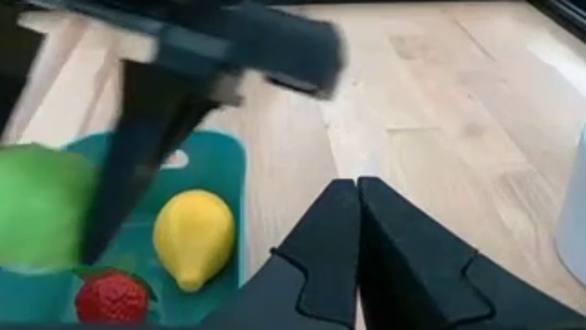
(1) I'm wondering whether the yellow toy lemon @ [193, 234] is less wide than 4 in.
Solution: yes
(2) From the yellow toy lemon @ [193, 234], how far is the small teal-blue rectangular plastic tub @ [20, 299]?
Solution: 3.4 in
